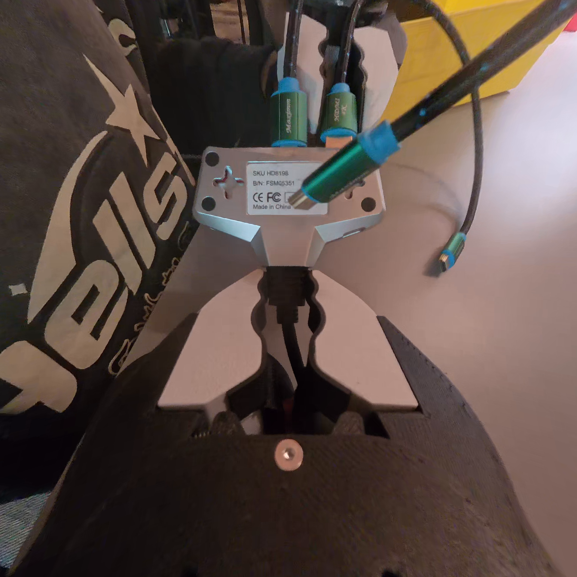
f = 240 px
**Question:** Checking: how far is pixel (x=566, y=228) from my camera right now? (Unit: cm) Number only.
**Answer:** 23.3

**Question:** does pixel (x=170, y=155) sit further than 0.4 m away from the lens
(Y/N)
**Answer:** N

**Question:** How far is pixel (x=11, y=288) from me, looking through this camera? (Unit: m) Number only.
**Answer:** 0.112

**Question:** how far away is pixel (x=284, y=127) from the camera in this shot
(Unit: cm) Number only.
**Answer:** 12.4

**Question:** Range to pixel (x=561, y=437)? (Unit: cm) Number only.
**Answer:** 15.1

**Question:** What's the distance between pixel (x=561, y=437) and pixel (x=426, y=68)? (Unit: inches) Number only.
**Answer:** 14.7

